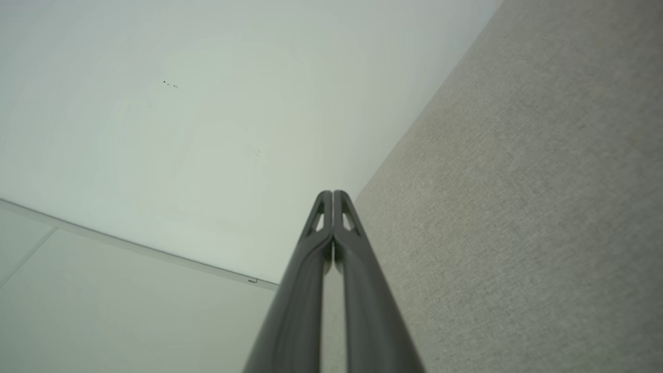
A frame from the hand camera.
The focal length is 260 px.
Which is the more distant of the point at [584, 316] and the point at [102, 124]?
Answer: the point at [102, 124]
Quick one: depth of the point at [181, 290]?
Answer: roughly 951 mm
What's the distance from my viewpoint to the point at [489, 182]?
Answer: roughly 216 mm
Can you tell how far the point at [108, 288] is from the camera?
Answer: roughly 816 mm
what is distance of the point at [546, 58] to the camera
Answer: roughly 210 mm
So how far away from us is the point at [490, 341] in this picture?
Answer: roughly 169 mm
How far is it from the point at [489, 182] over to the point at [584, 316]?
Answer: roughly 114 mm
